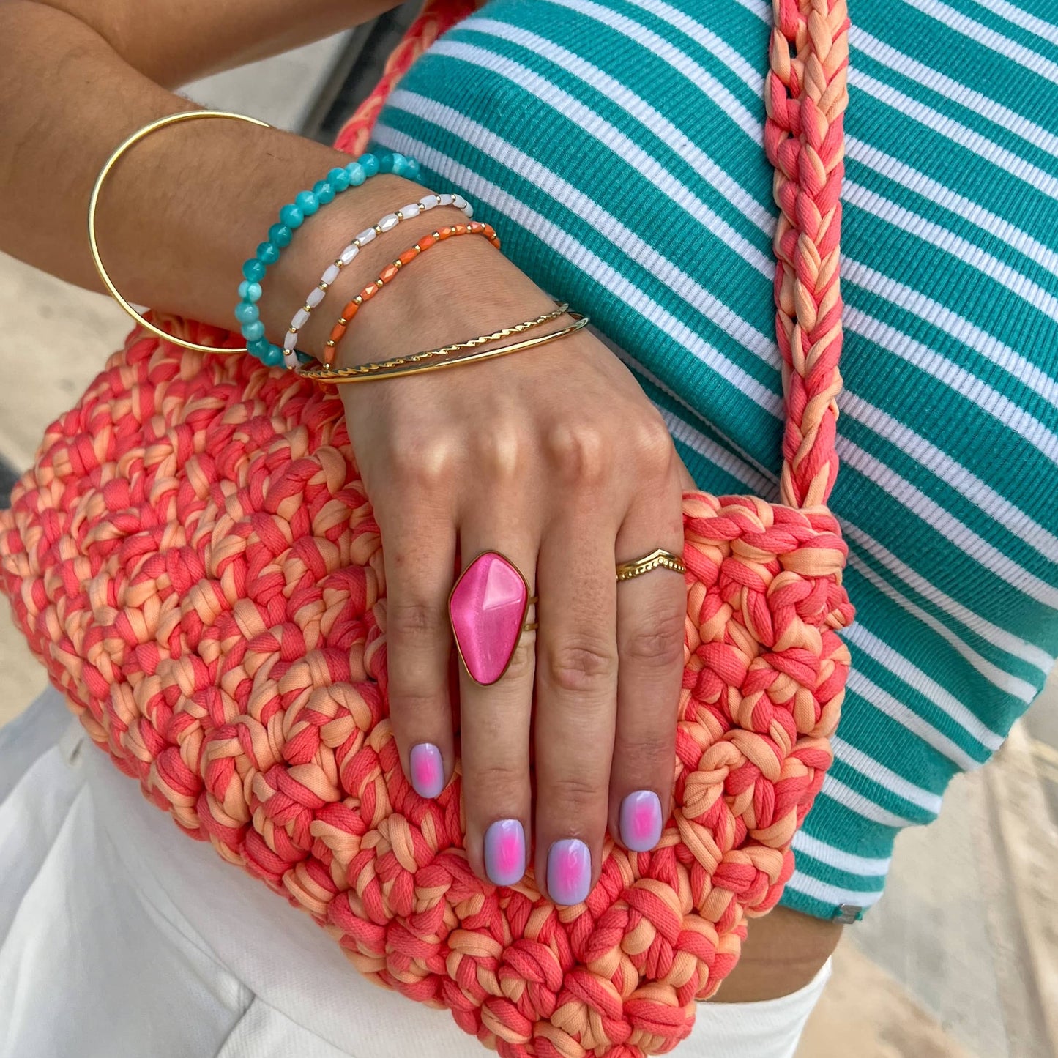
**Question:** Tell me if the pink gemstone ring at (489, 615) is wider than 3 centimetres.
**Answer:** no

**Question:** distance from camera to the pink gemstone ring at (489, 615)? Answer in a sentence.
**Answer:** It's about 28.5 centimetres away.

